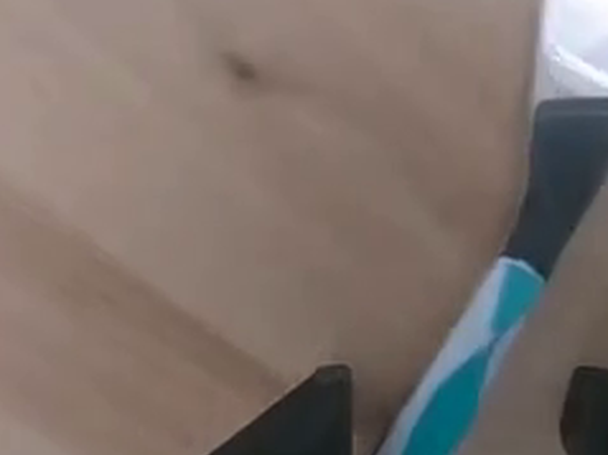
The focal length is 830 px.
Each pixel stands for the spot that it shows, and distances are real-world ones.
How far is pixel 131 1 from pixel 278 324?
4.1cm

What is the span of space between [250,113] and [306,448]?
0.04 m

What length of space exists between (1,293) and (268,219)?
0.03 metres

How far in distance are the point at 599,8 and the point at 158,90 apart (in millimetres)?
51

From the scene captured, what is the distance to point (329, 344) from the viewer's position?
99 mm

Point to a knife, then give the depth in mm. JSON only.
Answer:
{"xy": [563, 151], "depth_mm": 92}

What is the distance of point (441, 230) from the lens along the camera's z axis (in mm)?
96

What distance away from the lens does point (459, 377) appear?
9.8 centimetres

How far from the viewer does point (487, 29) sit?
0.09 m

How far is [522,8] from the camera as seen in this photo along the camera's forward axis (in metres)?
0.09

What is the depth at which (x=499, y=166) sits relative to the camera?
0.307 ft

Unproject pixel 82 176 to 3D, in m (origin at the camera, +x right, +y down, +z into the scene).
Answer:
(-0.026, -0.006, 0.100)

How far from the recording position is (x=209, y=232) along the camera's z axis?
9.9cm

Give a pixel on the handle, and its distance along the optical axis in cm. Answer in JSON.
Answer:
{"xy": [443, 410], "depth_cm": 9.9}

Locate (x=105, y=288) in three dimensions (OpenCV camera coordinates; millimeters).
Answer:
(-24, 8, 102)

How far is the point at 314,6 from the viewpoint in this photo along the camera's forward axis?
0.308 ft
